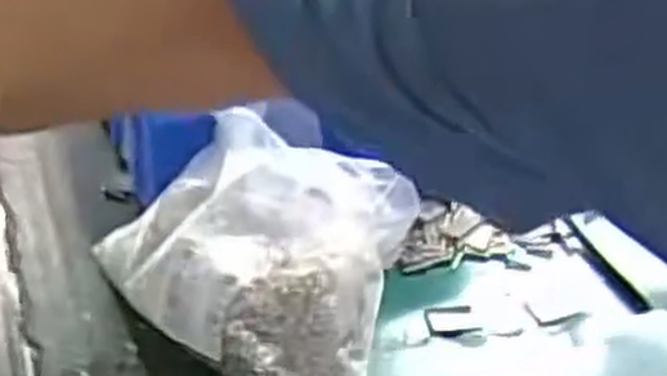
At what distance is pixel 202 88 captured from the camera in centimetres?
32.4

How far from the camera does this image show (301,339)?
15.10 inches

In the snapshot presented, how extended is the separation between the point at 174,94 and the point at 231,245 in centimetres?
10.1

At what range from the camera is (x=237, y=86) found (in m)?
0.32

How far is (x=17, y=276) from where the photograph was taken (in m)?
0.46

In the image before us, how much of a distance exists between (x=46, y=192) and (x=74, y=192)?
1.4cm

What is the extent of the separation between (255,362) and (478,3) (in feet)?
0.58

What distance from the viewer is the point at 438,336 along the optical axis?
441 mm

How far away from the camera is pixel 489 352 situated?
17.12 inches

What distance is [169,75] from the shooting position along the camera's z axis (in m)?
0.32

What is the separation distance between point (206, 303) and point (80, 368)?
2.51 inches

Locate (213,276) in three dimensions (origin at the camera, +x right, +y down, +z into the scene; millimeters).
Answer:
(-47, 35, 387)

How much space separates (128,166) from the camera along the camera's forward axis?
1.761 ft

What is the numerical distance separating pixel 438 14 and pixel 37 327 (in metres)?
0.24

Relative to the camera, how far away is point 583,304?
18.15 inches

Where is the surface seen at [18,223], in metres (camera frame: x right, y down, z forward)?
(-0.159, 0.018, 0.498)

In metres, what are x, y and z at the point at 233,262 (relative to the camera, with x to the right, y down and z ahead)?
(-0.041, 0.030, 0.401)
